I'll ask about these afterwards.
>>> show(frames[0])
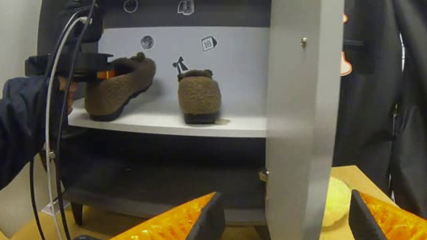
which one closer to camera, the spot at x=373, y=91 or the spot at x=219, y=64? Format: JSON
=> {"result": "spot at x=219, y=64"}
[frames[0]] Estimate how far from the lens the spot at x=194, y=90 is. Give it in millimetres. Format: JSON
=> {"result_mm": 426}
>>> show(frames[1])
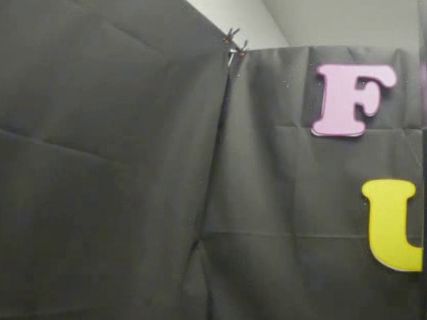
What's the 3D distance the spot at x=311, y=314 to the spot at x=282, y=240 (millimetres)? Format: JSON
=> {"result_mm": 289}
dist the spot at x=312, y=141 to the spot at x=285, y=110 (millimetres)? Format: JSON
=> {"result_mm": 172}
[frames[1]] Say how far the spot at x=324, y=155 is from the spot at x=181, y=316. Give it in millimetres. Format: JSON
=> {"result_mm": 754}
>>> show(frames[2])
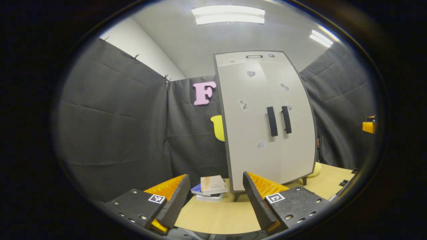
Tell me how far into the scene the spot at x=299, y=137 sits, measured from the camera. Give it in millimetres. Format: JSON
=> {"result_mm": 450}
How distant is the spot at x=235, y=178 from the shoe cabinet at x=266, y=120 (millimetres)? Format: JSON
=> {"result_mm": 406}
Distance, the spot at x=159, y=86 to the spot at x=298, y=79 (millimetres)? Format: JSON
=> {"result_mm": 1413}
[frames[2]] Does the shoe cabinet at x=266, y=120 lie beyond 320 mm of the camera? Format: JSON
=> {"result": true}
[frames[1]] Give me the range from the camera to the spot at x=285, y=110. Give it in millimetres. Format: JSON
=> {"result_mm": 1141}
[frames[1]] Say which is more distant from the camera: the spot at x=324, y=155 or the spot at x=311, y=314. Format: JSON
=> {"result": "spot at x=324, y=155"}
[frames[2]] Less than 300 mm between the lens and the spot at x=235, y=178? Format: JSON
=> {"result": false}
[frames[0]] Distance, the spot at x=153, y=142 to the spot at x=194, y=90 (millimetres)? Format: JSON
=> {"result_mm": 337}
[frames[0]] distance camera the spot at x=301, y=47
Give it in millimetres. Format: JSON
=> {"result_mm": 169}
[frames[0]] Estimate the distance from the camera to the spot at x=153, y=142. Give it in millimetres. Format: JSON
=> {"result_mm": 708}
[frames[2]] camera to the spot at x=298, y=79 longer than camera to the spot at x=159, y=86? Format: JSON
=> {"result": false}
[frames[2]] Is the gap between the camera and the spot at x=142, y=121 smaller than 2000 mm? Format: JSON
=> {"result": true}
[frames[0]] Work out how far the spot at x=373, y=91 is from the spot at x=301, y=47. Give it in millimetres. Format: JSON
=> {"result_mm": 981}
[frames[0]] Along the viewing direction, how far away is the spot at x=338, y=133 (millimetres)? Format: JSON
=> {"result_mm": 1009}
